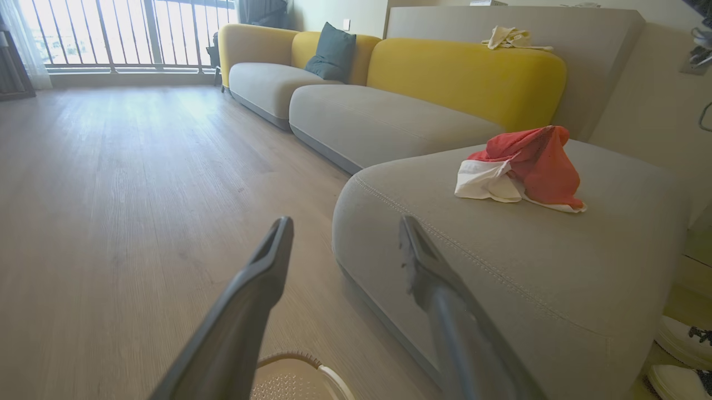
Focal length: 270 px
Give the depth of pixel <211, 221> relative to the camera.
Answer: The camera sees pixel <211, 221> at a depth of 96.1 centimeters.
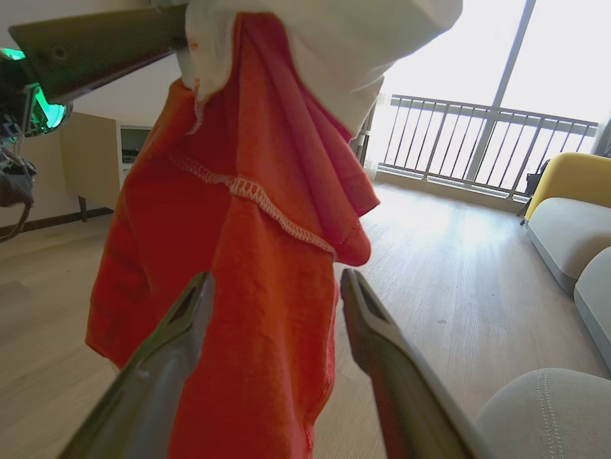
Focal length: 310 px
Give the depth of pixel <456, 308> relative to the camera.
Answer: The camera sees pixel <456, 308> at a depth of 130.1 centimeters.
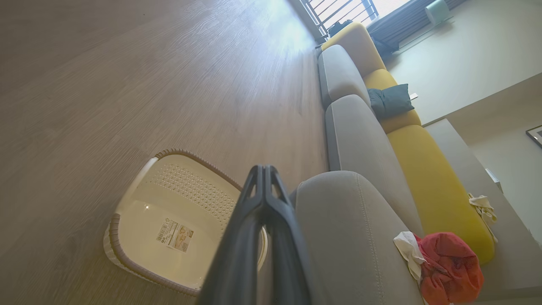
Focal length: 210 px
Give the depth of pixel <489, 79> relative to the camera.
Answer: The camera sees pixel <489, 79> at a depth of 185.2 centimeters.
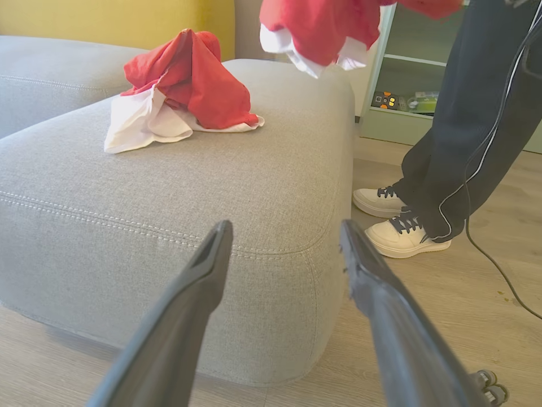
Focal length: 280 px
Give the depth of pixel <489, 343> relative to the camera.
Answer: The camera sees pixel <489, 343> at a depth of 57.3 centimeters.
